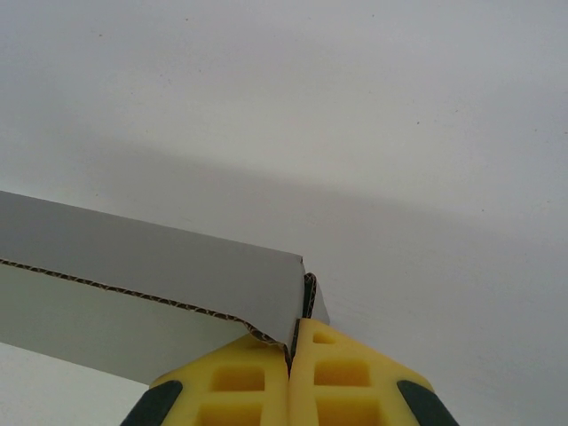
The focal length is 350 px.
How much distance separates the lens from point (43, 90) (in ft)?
1.008

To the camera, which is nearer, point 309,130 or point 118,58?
point 309,130

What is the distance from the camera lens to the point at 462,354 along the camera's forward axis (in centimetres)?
18.1

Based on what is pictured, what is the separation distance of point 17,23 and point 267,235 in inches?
14.04

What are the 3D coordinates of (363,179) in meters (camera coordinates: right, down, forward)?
(0.051, -0.022, 0.229)

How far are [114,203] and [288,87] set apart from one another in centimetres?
15.7

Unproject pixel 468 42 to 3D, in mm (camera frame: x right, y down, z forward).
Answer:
(139, -130, 261)

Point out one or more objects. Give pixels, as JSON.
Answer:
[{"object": "box", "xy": [133, 266]}]

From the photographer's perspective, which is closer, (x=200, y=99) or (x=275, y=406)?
(x=275, y=406)

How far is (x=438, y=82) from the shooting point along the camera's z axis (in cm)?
25.0

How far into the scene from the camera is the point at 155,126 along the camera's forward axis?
0.272m

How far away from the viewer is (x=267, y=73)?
0.908 feet

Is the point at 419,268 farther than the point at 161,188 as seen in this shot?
No

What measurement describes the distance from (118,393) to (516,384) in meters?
0.214

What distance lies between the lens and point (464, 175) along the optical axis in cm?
22.0

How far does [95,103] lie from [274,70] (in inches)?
6.08

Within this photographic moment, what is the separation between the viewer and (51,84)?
30.8 cm

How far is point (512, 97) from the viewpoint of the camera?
237 mm
